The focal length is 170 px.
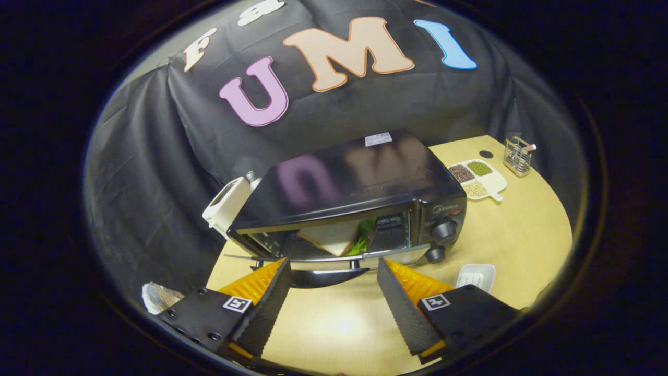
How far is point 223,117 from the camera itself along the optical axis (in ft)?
1.752

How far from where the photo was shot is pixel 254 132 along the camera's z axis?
592 millimetres

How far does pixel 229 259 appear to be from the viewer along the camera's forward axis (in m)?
0.446

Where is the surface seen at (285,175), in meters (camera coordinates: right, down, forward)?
(-0.099, -0.043, 0.309)

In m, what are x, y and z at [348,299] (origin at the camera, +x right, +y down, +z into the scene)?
(0.021, 0.224, 0.264)

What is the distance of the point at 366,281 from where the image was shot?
28.3cm

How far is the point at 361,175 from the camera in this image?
0.727 feet

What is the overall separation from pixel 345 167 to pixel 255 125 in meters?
0.532

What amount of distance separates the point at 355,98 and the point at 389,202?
0.485 metres

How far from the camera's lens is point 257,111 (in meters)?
0.524

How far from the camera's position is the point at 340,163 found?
0.269 m

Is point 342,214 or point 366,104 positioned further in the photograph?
point 366,104

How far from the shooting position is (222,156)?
26.24 inches

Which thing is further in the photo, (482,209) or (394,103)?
(394,103)

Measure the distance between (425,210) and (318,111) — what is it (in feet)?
1.737

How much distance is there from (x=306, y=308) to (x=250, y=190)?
481 mm

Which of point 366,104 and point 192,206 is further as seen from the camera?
point 192,206

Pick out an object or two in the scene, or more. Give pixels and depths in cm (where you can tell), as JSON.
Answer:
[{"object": "white appliance", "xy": [227, 206], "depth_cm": 44.7}, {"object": "oven door", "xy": [323, 260]}, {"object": "small wire holder", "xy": [517, 156]}, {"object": "small white tray", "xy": [476, 275]}, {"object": "black toaster oven", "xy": [360, 198], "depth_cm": 18.7}, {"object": "pale wooden table", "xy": [522, 245]}]
